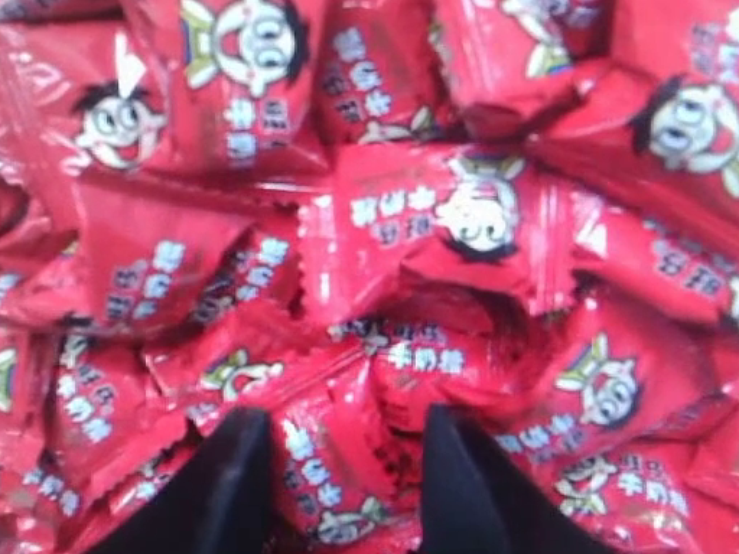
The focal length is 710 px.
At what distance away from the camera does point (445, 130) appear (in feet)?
0.358

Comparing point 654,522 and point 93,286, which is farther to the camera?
point 654,522

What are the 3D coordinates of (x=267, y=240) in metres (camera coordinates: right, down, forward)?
(-0.017, -0.006, 0.116)

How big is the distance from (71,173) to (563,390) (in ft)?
0.267

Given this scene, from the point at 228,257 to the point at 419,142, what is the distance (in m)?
0.036

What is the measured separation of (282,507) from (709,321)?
72 mm

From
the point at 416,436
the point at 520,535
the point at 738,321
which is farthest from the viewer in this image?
the point at 416,436

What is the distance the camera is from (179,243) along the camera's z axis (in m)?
0.107

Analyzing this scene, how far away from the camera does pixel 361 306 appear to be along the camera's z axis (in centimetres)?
10.5

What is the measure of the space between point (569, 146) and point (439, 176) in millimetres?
18

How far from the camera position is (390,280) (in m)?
0.103

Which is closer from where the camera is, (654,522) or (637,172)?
(637,172)

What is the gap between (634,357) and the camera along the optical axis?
4.49 inches

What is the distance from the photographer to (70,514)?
13.3 centimetres

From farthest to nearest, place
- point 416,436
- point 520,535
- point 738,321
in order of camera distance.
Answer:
point 416,436 > point 738,321 > point 520,535

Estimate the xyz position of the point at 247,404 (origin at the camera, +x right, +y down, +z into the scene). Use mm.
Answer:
(-20, 20, 114)

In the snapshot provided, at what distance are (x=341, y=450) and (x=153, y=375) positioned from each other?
39 millimetres

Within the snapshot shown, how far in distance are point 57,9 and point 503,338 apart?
8.6 cm

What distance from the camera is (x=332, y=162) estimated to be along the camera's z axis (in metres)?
0.112

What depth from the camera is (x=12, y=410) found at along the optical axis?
0.393ft

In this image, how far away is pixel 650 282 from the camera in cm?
10.4

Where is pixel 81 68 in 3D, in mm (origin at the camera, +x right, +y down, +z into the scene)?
(-41, -30, 101)

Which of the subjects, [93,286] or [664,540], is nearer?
[93,286]
